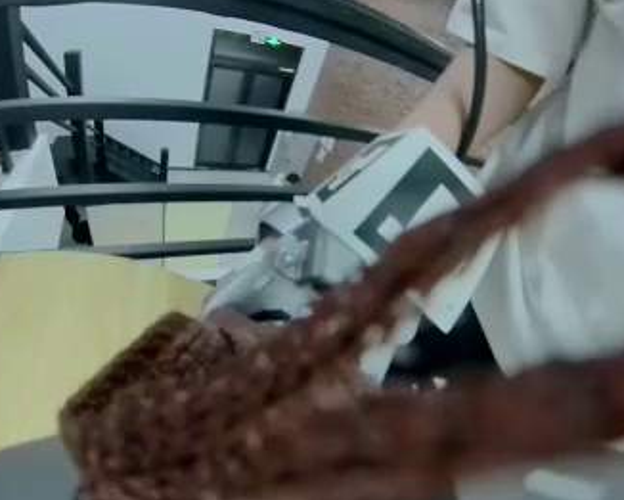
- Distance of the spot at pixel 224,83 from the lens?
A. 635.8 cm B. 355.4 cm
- B
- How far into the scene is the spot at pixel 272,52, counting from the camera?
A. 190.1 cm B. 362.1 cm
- B
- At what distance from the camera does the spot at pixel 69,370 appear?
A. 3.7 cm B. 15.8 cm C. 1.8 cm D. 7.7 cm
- B
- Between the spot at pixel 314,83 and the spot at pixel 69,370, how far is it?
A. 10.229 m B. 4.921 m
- B
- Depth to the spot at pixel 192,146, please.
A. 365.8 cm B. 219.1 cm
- A
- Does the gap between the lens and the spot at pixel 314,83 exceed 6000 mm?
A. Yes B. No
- B
